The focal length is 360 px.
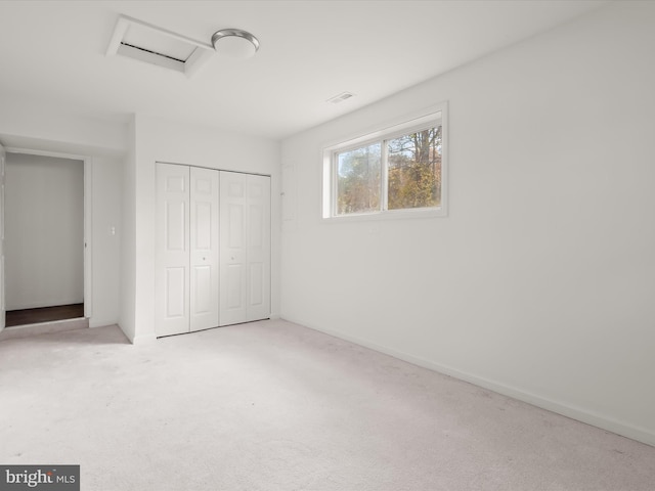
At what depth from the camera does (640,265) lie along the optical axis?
211cm

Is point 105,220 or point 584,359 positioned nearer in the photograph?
point 584,359

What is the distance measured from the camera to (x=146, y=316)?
4109 mm

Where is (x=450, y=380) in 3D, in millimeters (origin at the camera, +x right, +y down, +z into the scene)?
(1018, 1111, 3010)

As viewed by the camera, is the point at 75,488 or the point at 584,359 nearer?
the point at 75,488

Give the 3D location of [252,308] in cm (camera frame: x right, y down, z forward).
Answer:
(-104, 87, 504)

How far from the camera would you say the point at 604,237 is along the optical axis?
2246mm

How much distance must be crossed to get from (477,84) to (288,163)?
2785 mm

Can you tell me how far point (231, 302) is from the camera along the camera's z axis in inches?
191

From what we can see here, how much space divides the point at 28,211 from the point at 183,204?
2841 millimetres

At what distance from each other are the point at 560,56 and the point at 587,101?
0.38 m

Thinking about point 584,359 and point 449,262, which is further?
point 449,262

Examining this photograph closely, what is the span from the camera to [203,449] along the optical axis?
6.55 feet

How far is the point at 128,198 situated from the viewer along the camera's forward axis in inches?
172

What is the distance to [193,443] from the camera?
2.05m

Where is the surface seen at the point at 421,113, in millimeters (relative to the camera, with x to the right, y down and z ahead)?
(851, -1204, 3311)

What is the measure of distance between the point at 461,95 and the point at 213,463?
311 centimetres

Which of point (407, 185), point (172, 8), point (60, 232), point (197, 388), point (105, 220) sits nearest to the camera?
point (172, 8)

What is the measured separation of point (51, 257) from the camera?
558 centimetres

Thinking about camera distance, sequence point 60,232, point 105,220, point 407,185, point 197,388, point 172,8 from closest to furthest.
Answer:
point 172,8 < point 197,388 < point 407,185 < point 105,220 < point 60,232

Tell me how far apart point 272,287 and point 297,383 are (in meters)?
2.40

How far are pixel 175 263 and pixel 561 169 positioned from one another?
3.96 metres

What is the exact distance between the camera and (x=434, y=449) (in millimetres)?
2010
